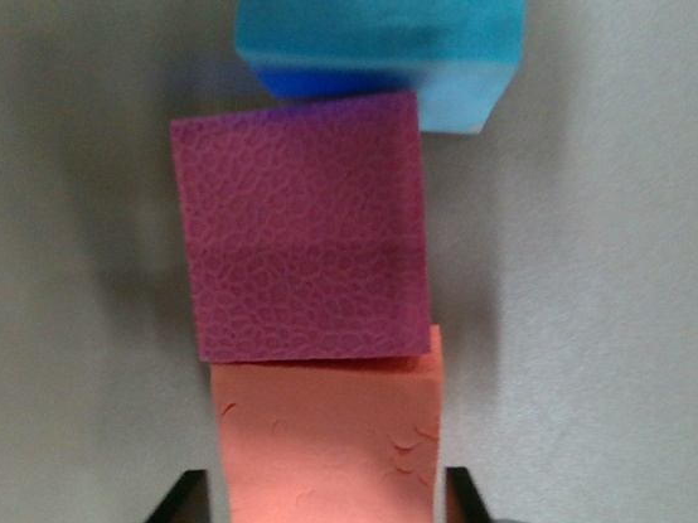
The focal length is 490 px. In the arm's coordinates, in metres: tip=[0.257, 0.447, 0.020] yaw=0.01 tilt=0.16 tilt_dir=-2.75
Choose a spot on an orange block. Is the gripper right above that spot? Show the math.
Orange block: pixel (328, 484)
Where the gripper would land: (327, 481)
Offset right in the image ≈ 0.006 m
Offset up in the image ≈ 0.017 m
Image right, in the arm's axes = (cos(yaw), sin(yaw)) = (cos(0.01), sin(0.01)) = (1.000, 0.010)
Image up, in the arm's axes = (-sin(yaw), cos(yaw)) = (-0.010, 1.000)
Move = offset right × image right + offset up × image up = 0.006 × (1.000, 0.010) + 0.017 × (-0.010, 1.000) = (0.006, 0.017) m
Goal = tip + move = (0.257, 0.447) + (0.006, 0.017) = (0.263, 0.464) m
Distance to move = √(0.006² + 0.017²) = 0.018 m
Lined up (within 0.02 m)? 0.018 < 0.02, so yes
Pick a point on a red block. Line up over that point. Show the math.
Red block: pixel (297, 231)
Where the gripper would land: (327, 481)
Offset right in the image ≈ 0.000 m
Offset up in the image ≈ 0.085 m
Image right, in the arm's axes = (cos(yaw), sin(yaw)) = (cos(0.01), sin(0.01)) = (1.000, 0.010)
Image up, in the arm's axes = (-sin(yaw), cos(yaw)) = (-0.010, 1.000)
Move = offset right × image right + offset up × image up = 0.000 × (1.000, 0.010) + 0.085 × (-0.010, 1.000) = (-0.001, 0.085) m
Goal = tip + move = (0.257, 0.447) + (-0.001, 0.085) = (0.256, 0.532) m
Distance to move = √((-0.001)² + 0.085²) = 0.085 m
Lined up before moving (within 0.02 m)? 0.085 ≥ 0.02, so no
